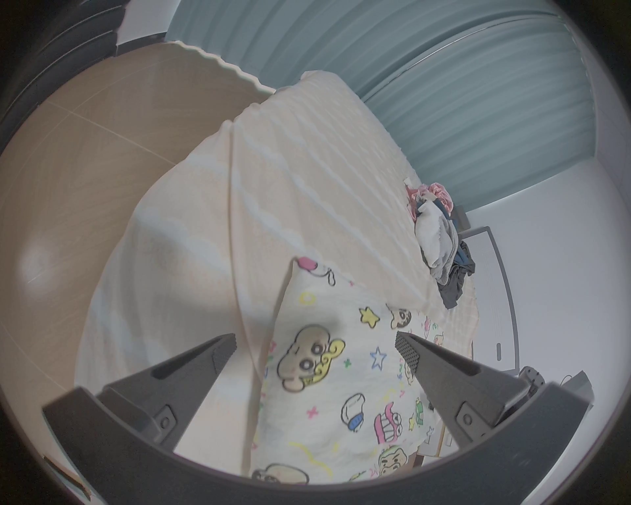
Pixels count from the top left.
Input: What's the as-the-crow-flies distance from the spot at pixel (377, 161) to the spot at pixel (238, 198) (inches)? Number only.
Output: 18.2
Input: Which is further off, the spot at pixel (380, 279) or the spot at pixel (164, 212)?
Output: spot at pixel (380, 279)
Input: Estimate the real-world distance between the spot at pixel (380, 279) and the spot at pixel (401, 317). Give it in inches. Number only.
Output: 4.0
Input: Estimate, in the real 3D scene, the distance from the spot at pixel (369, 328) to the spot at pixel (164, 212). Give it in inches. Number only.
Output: 7.5
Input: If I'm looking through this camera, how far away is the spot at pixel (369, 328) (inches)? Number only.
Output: 5.4
